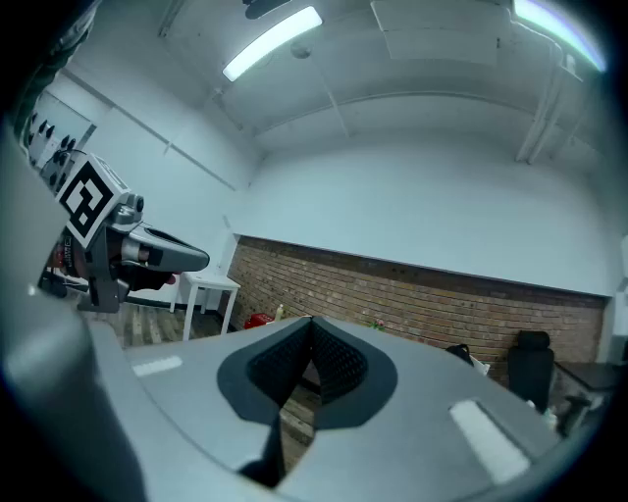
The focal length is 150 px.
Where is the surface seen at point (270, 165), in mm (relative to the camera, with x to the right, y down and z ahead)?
(-770, -1412, 2353)

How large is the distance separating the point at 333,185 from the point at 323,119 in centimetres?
101.6

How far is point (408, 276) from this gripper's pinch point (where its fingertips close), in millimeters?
1308

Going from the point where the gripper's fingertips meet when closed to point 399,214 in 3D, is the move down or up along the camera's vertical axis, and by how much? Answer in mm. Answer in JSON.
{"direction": "up", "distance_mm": 327}

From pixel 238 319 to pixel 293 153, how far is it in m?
2.635

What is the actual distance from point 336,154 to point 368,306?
179.0 cm

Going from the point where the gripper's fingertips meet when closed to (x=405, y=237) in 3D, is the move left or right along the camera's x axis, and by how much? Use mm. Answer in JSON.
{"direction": "right", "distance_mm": 748}

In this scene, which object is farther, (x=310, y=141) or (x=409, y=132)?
(x=310, y=141)

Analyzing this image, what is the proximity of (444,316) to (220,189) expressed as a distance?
10.189ft

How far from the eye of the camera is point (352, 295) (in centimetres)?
128.5

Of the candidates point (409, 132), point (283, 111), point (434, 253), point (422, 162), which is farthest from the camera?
point (283, 111)

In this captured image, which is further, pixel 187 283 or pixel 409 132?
pixel 187 283

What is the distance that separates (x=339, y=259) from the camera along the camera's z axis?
145.5 cm

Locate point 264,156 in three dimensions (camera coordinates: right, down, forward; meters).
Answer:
(-0.971, -1.741, 2.550)

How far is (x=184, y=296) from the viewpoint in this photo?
1741 millimetres

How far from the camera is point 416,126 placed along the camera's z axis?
1284 millimetres

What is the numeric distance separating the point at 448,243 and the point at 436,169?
75.5cm

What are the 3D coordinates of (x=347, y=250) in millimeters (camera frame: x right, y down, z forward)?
(296, 42, 1292)

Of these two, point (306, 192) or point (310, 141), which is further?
point (310, 141)

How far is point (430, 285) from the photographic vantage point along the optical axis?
101.1 cm

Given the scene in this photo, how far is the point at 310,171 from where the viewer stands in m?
1.827

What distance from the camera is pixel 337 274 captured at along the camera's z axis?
1.417 m

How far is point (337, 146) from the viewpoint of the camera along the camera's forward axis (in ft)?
5.766

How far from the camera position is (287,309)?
1530mm

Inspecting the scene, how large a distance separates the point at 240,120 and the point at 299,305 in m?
2.961

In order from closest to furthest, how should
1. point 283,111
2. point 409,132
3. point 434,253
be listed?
point 434,253
point 409,132
point 283,111

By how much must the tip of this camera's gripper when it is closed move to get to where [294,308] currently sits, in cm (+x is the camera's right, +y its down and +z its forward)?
(-20.1, 61.3, 139.1)
